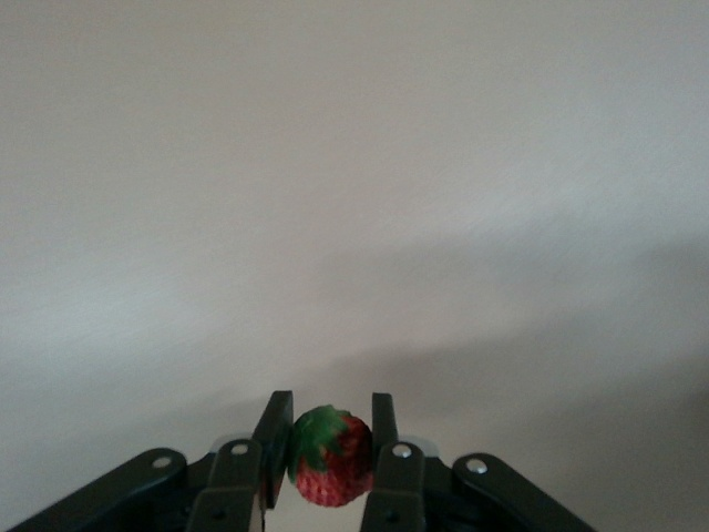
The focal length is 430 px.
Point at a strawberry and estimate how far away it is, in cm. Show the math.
Pixel: (330, 457)
Edge pixels: (330, 405), (330, 507)
Apparent size = 507 - 405 = 102 px
Real size: about 3.1 cm
Distance from the camera = focal length * real size / apparent size = 430 * 3.1 / 102 = 13.1 cm
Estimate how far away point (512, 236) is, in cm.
24.2
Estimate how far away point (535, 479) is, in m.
0.237
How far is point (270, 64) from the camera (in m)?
0.237
